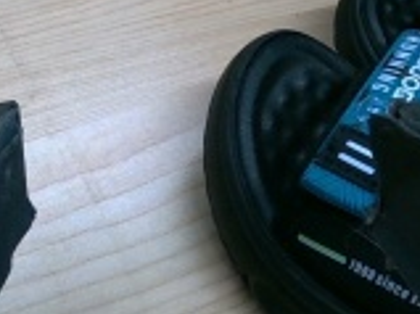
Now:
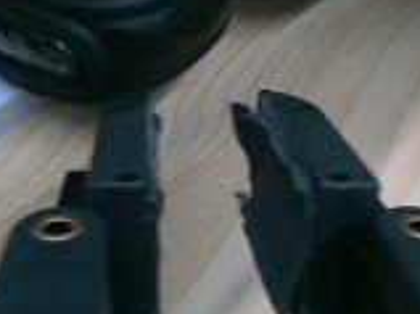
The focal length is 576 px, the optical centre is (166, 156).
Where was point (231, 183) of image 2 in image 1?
out of view
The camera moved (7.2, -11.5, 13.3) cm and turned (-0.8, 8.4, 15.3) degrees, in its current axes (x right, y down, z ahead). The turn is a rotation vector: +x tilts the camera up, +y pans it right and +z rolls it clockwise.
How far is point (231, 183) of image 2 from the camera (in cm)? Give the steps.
Match in image 1: out of view, so can't triangulate
Depth ≈ 16.8 cm
